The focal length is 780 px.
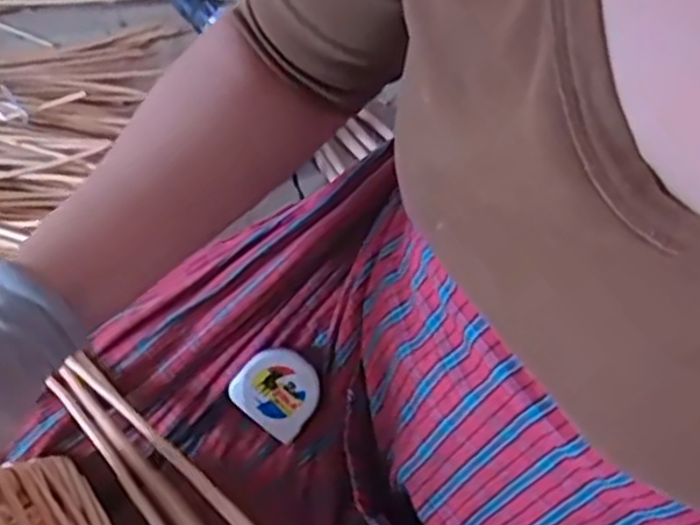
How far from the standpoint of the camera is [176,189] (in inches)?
16.44

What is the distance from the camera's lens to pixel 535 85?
26.3 cm

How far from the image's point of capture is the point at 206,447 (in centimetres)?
50.7

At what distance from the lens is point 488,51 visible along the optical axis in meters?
0.276

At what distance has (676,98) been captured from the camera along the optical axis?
22.5 cm

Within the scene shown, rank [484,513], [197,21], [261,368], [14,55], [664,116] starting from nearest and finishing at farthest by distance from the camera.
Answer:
[664,116]
[484,513]
[261,368]
[197,21]
[14,55]

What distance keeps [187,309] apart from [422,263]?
174mm

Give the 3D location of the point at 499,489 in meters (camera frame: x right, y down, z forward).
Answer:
(0.080, 0.122, 0.414)

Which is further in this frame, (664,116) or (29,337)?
(29,337)

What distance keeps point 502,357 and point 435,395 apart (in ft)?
0.164

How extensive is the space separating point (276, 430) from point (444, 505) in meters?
0.118

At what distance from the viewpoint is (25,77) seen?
1007 mm

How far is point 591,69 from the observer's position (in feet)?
0.814

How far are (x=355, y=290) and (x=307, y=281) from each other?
38 mm

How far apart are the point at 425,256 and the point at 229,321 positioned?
15.5 cm

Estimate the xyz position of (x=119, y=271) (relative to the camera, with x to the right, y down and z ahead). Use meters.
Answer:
(-0.120, 0.005, 0.404)

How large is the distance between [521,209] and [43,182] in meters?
0.764

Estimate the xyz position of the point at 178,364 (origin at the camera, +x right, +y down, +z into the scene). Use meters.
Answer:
(-0.112, 0.067, 0.507)

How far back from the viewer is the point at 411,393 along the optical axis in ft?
1.424

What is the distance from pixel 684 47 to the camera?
219mm

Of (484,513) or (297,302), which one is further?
(297,302)

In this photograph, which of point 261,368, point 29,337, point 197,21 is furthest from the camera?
point 197,21

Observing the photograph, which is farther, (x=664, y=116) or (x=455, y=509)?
(x=455, y=509)
